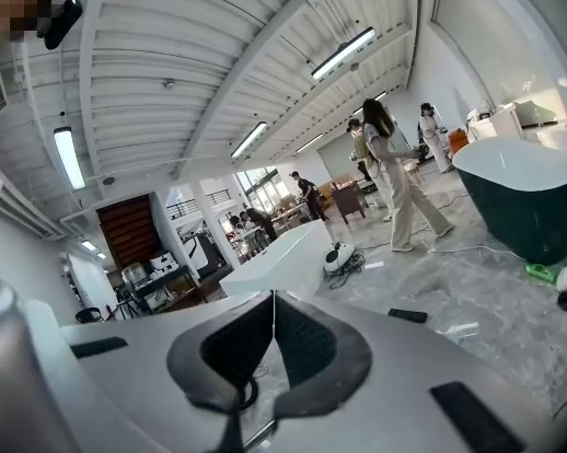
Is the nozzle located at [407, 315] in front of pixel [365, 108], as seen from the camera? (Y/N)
Y
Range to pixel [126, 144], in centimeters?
Somewhere near 169.5 centimeters.
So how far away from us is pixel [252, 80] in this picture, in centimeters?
Around 192.1 centimeters.
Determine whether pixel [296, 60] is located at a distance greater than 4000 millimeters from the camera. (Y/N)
N
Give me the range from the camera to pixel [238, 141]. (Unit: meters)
Somewhere near 3.583 meters.
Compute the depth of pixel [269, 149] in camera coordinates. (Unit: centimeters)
About 451.9 centimeters.
